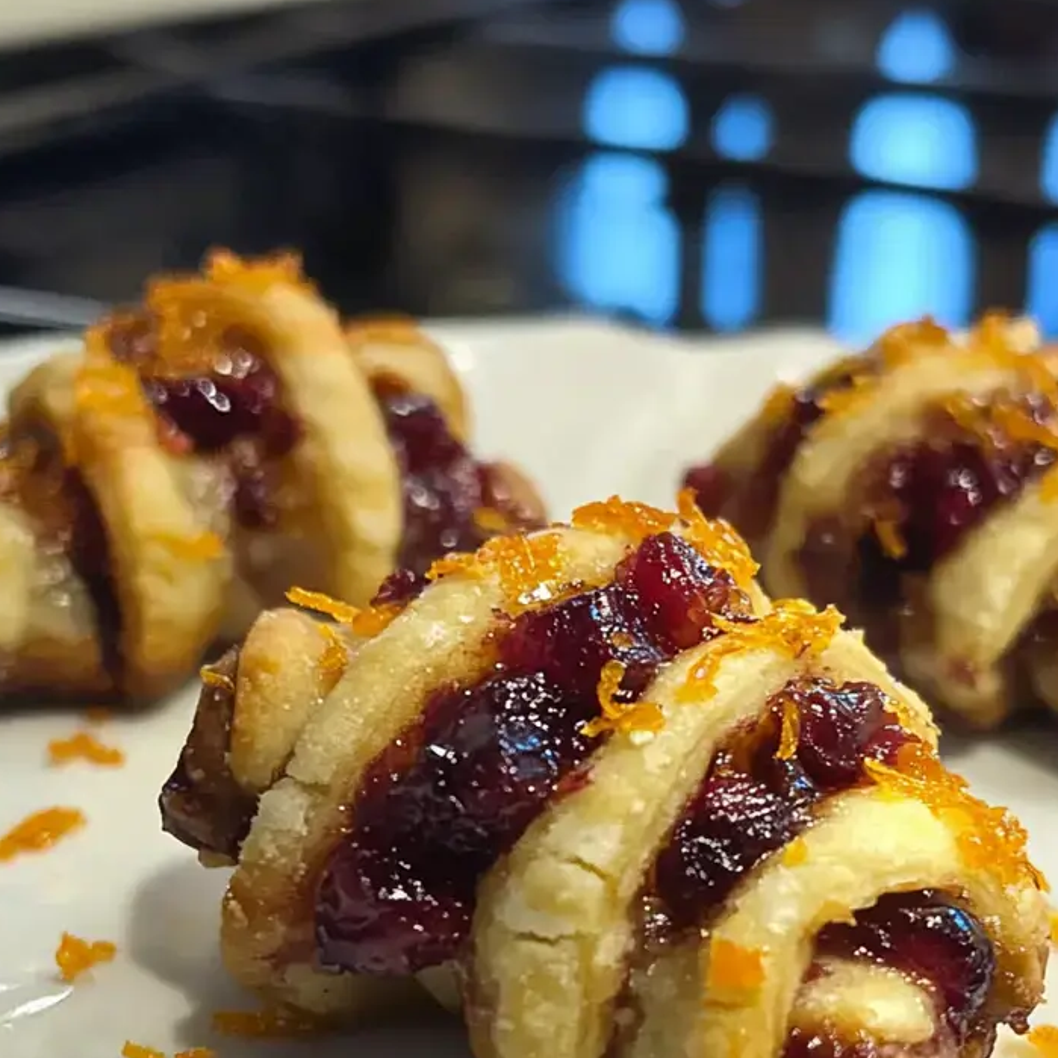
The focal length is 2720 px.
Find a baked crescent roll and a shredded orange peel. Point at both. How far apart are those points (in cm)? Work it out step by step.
Baked crescent roll: pixel (624, 846), depth ≈ 18.4 cm
Shredded orange peel: pixel (23, 836), depth ≈ 22.2 cm
Difference across the image ≈ 4.9 cm
Depth difference = 22.2 - 18.4 = 3.8 cm
Straight-line distance = √(difference across the image² + depth difference²) = √(4.9² + 3.8²) = 6.2 cm
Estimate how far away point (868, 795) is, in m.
0.188
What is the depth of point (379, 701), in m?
0.191
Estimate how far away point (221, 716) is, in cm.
20.0
